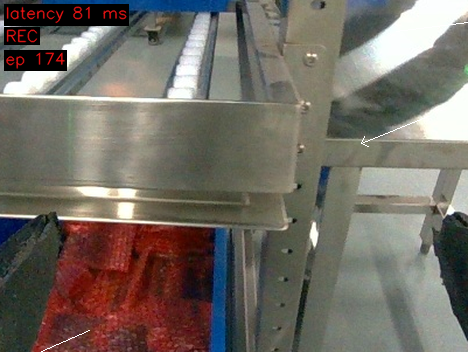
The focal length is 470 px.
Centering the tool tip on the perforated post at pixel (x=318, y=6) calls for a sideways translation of eight centimetres right.
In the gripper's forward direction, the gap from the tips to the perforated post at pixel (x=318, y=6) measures thirty-two centimetres.
